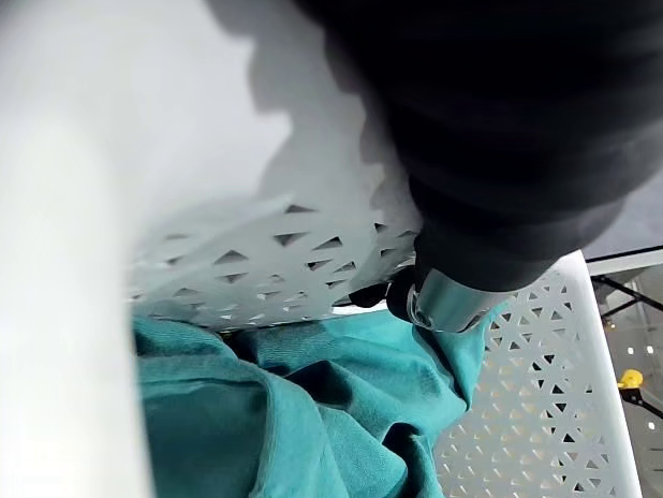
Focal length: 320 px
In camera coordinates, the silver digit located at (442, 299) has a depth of 3.4 in.
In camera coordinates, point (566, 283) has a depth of 7.6 in.
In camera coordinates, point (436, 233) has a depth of 2.7 in.
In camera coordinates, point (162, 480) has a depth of 3.1 in.
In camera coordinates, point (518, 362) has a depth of 8.1 in.
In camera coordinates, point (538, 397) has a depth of 7.7 in.
